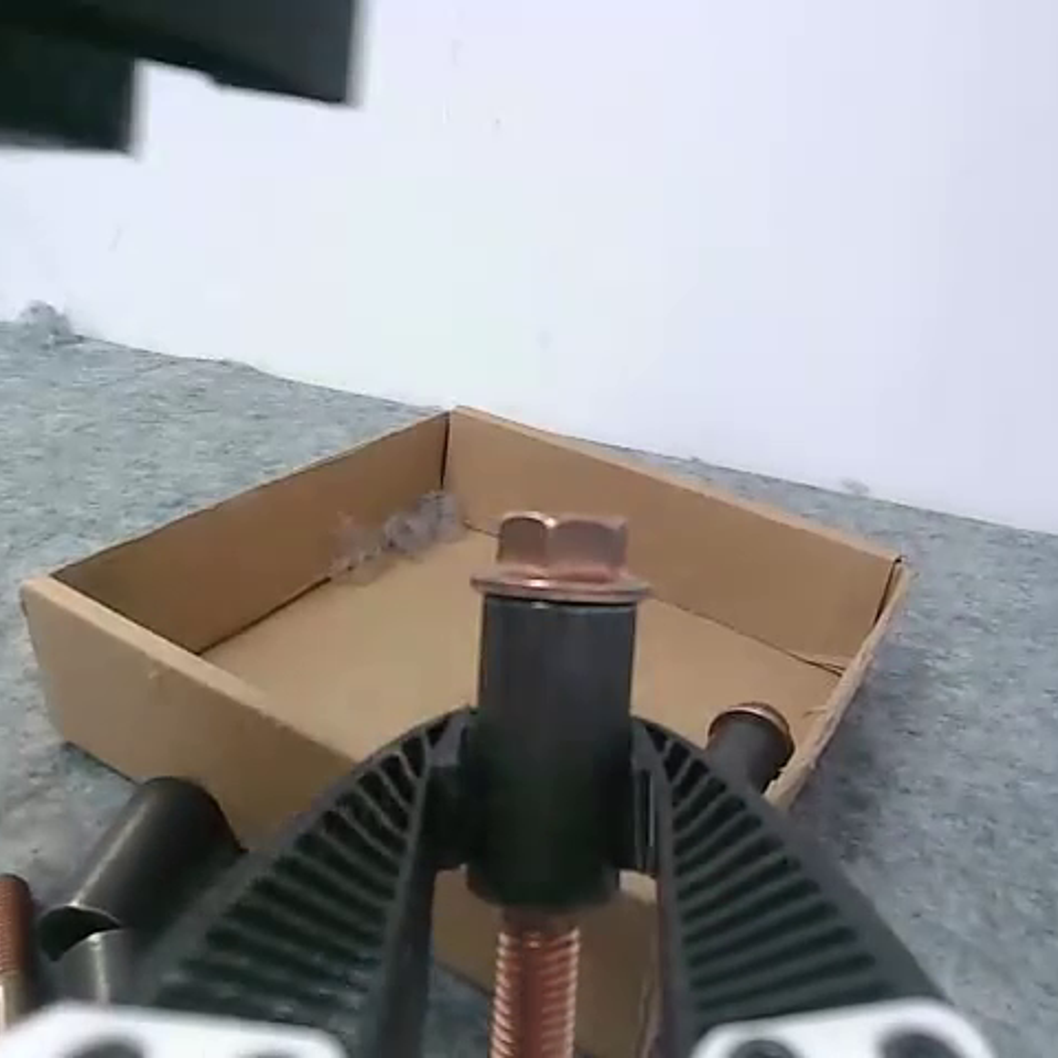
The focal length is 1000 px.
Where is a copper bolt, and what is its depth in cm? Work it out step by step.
Pixel: (536, 948)
Opposite edges: (494, 984), (575, 989)
Apparent size = √((575 - 494)² + (989 - 984)²) = 81 px
True size ≈ 1.0 cm
Depth = focal length × true size / apparent size = 1000 × 1.0 / 81 = 12.3 cm
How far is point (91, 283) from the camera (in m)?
0.53
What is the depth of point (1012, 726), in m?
0.30
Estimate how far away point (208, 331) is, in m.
0.52
